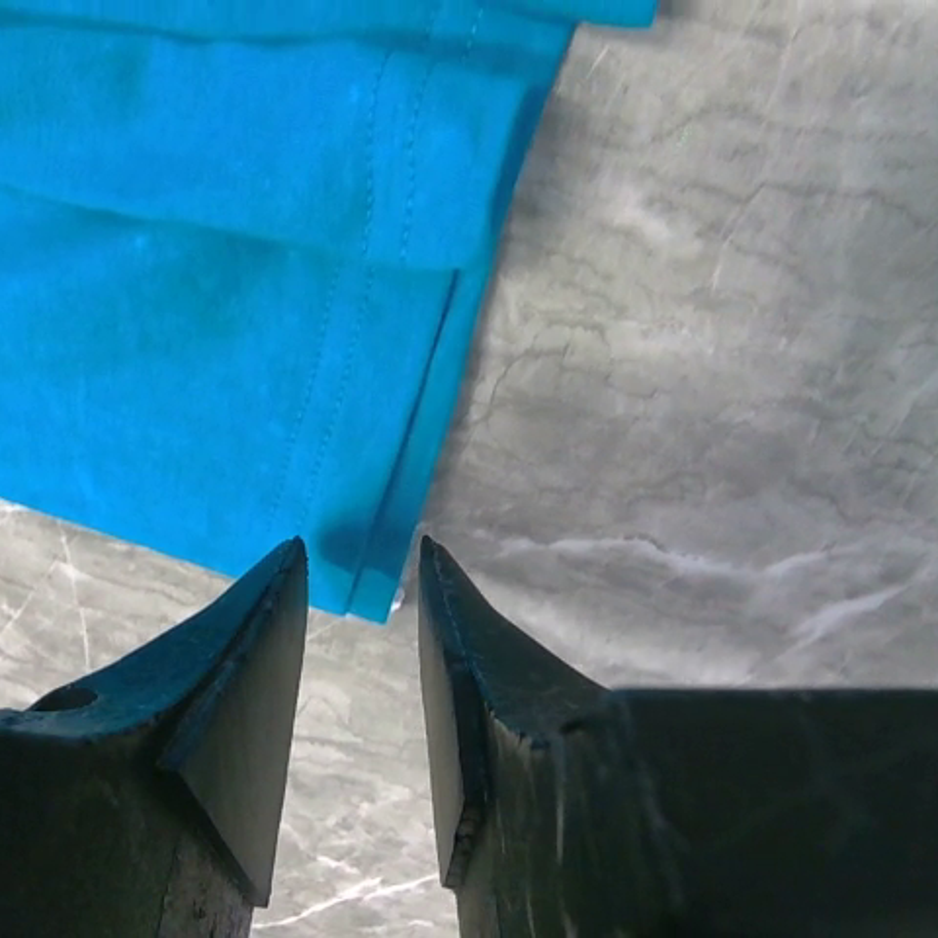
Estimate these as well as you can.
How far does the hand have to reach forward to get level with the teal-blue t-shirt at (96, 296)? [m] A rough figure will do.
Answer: 0.04 m.
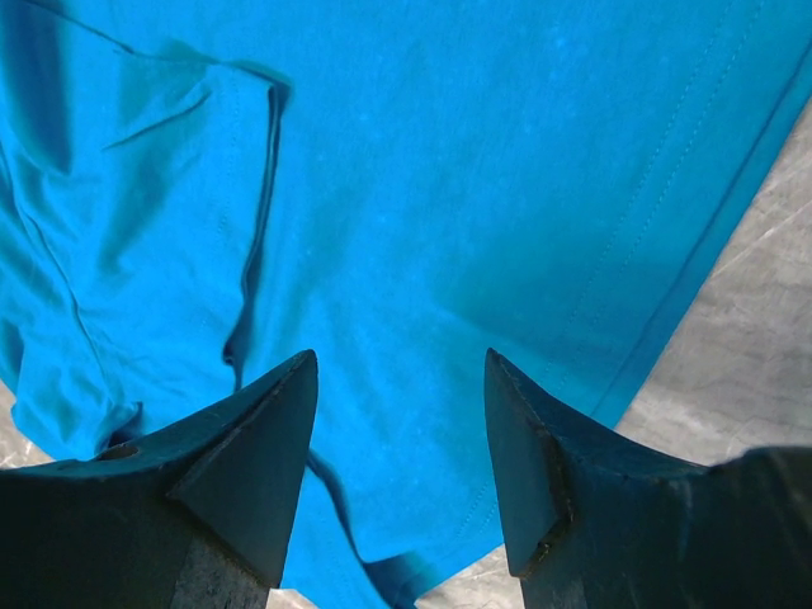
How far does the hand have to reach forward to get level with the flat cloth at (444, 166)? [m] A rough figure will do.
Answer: 0.05 m.
